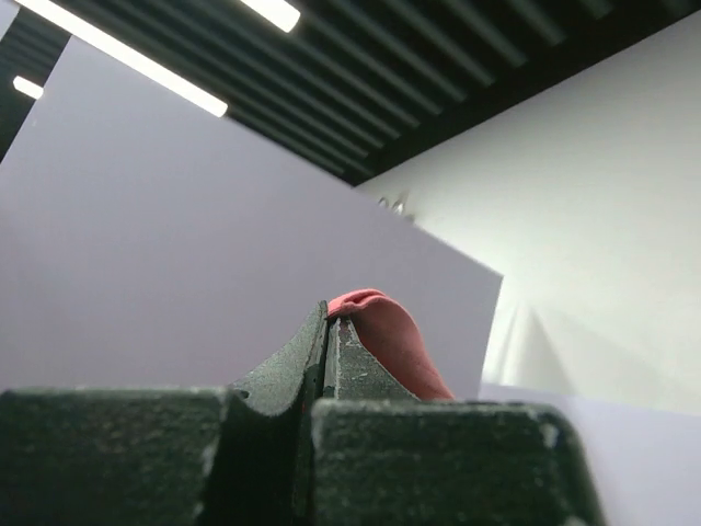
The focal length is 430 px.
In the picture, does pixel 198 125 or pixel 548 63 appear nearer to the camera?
pixel 198 125

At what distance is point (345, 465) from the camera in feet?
0.100

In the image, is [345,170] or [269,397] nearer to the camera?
[269,397]

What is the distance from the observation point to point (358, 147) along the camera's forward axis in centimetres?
261.9

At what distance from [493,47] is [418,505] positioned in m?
2.080

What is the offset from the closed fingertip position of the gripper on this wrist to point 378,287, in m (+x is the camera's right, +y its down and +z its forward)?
(0.079, 0.037, 0.917)

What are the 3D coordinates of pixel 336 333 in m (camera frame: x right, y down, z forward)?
(-0.003, 0.018, 0.115)

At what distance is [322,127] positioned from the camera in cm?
251.4

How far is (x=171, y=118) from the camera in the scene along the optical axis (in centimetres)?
85.6

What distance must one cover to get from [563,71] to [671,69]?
421 millimetres

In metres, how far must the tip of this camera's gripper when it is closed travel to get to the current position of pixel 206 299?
0.766

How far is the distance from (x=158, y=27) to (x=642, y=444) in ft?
8.425

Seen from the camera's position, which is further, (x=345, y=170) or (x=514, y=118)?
(x=345, y=170)

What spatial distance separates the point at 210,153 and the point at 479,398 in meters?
0.952

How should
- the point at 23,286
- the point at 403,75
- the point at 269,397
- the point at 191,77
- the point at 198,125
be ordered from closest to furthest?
the point at 269,397, the point at 23,286, the point at 198,125, the point at 403,75, the point at 191,77

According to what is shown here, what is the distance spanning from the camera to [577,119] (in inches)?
58.52

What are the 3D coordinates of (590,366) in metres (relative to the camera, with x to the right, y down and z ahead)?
(0.607, 0.253, 1.066)

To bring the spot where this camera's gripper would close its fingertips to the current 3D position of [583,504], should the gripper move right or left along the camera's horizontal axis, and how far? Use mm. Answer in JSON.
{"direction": "right", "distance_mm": 22}

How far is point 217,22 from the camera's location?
81.57 inches

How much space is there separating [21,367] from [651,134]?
1.587m

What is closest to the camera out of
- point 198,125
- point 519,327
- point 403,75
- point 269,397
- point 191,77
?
point 269,397

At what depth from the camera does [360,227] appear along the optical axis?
3.436 feet

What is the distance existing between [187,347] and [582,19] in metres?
1.774

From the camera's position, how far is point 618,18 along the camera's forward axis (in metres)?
1.487

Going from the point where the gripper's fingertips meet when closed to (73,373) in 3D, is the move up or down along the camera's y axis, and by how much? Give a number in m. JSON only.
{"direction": "down", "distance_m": 0.168}

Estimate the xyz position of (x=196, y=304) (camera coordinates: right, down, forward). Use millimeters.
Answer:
(-303, 76, 850)

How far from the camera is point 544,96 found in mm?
1687
